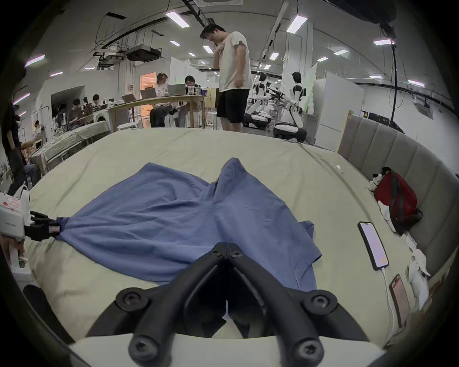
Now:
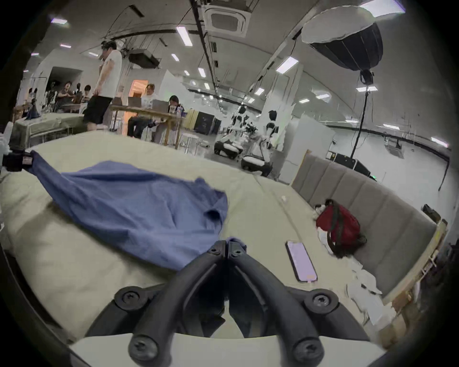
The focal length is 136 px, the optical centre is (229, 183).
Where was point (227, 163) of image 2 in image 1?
[262, 134]
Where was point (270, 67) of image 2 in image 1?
[278, 30]
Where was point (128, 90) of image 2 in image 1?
[139, 86]
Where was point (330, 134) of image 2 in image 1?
[360, 92]
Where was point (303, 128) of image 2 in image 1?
[331, 87]
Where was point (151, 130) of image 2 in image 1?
[173, 117]
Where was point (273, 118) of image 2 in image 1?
[298, 80]
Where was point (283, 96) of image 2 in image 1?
[300, 57]
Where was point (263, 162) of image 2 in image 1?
[297, 128]
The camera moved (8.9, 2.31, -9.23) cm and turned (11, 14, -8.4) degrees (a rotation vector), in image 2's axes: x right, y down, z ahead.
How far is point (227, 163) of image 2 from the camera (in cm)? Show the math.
In image 1: (262, 134)
Lens distortion: small
Without the rotation = (262, 134) rotated by (-11, -14, 8.4) degrees = (232, 166)
Disparity in x = 232 - 227 = 5 px, too small to triangulate
Depth ≈ 315.5 cm
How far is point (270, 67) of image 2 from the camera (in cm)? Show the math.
In image 1: (278, 30)
Lens distortion: too large to triangulate
Depth ≈ 467.0 cm
